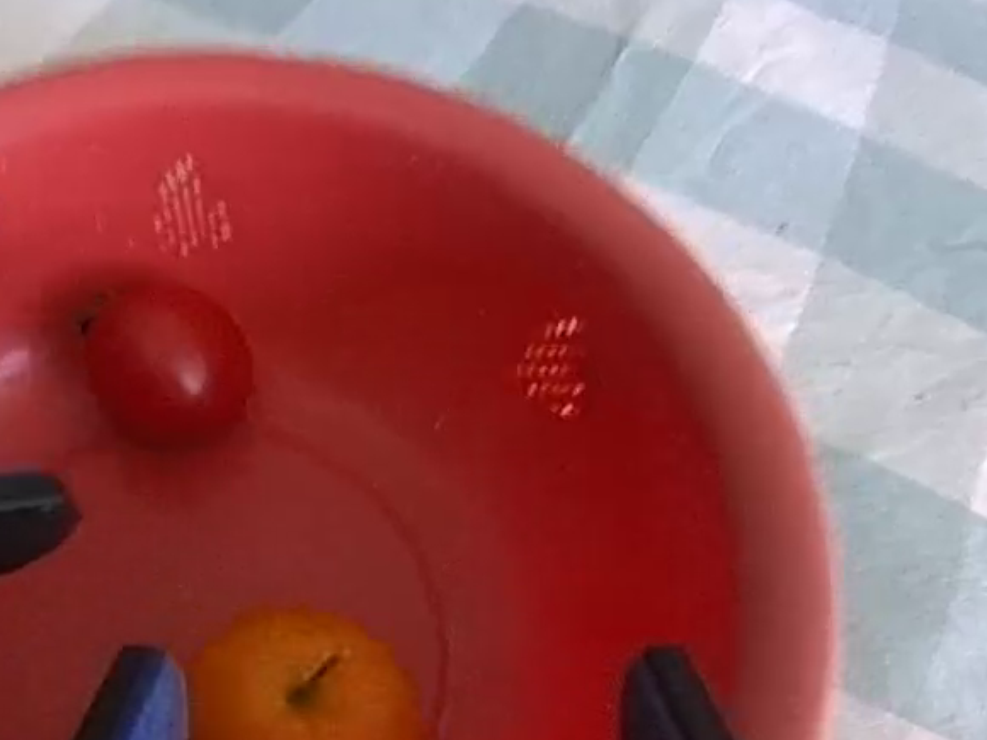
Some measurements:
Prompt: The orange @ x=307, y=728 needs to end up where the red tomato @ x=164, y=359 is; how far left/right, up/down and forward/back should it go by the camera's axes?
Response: 1.2 inches to the left, 2.2 inches up and 1.8 inches forward

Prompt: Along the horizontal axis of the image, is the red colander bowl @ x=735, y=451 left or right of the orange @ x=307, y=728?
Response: Right

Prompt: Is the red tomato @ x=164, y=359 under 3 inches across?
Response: Yes

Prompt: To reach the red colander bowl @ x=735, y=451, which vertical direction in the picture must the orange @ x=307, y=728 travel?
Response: Up

